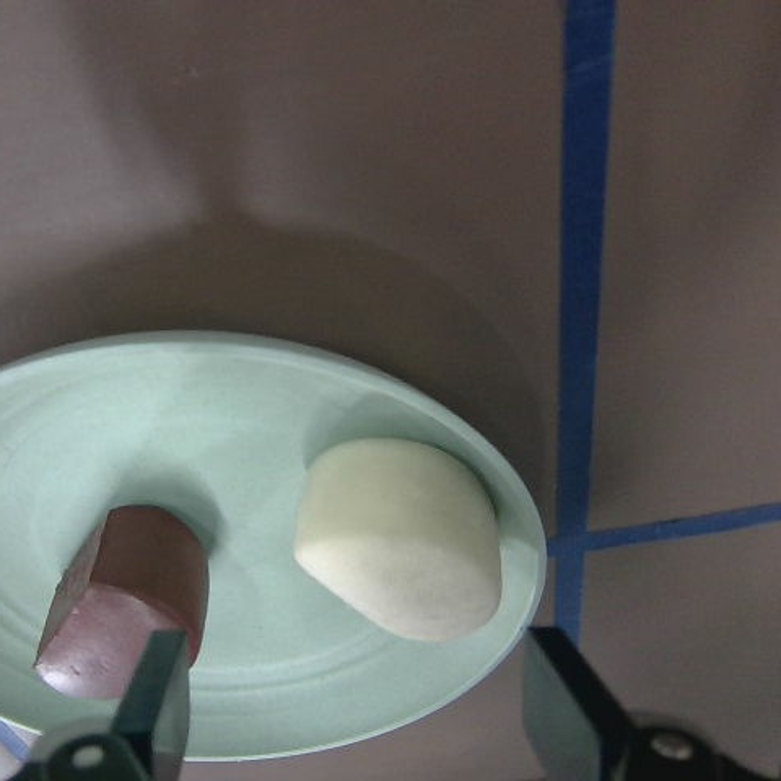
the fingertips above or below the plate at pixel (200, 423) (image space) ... below
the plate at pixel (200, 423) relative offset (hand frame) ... left by 0.038 m, up by 0.044 m, forward by 0.049 m
